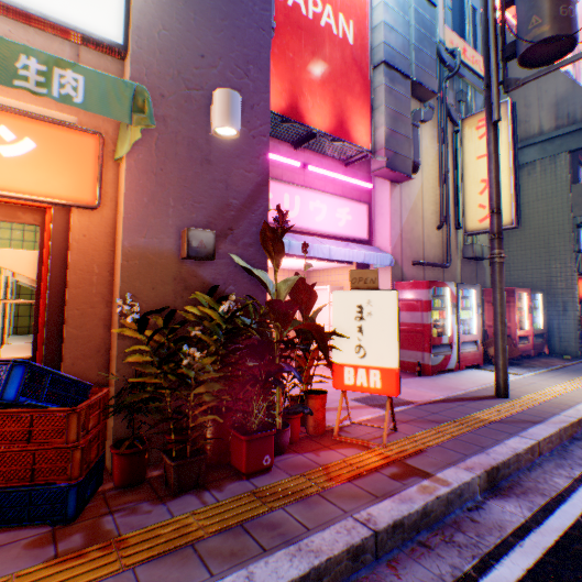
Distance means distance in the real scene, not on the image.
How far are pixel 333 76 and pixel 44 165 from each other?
240 inches

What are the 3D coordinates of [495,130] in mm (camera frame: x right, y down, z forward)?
(3615, -2843, 6074)

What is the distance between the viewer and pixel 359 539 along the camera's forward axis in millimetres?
2333

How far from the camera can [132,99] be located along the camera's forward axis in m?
2.65

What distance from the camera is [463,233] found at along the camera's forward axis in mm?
9831

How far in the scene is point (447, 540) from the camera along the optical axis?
103 inches

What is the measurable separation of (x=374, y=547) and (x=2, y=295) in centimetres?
370

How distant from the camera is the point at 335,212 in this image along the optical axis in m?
7.96

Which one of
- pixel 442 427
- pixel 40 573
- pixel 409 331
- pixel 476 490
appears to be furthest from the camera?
pixel 409 331

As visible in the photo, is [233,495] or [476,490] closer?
[233,495]

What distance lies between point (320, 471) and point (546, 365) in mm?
8795

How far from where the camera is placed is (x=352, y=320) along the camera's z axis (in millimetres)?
4242

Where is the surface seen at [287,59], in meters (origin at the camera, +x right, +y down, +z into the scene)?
(-0.06, -4.36, 6.46)

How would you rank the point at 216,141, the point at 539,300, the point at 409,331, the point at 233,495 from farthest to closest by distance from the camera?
1. the point at 539,300
2. the point at 409,331
3. the point at 216,141
4. the point at 233,495

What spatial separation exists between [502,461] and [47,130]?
209 inches

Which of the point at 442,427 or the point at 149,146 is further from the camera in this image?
the point at 442,427

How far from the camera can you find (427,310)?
7682 mm

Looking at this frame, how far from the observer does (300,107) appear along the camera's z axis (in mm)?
6618

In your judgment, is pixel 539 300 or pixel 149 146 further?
pixel 539 300

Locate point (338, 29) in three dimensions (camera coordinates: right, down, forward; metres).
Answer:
(1.01, -5.60, 7.28)

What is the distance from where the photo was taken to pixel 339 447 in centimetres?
382

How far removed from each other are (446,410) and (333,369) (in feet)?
6.73

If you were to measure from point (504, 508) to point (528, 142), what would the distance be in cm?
1299
